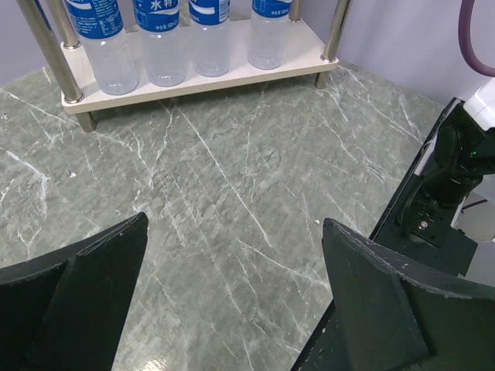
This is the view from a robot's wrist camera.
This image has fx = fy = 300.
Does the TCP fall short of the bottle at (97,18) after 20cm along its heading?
yes
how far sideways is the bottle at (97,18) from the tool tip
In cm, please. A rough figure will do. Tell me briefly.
19cm to the left, approximately.
